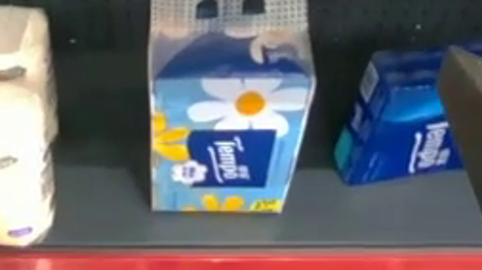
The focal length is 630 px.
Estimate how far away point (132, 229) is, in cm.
63.7
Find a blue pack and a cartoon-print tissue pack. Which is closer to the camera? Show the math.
Blue pack: pixel (393, 145), depth ≈ 62.6 cm
Cartoon-print tissue pack: pixel (233, 71), depth ≈ 50.9 cm
Depths: 50.9 < 62.6
Closer: cartoon-print tissue pack
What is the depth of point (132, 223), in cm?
64.1
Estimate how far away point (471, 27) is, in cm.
77.8
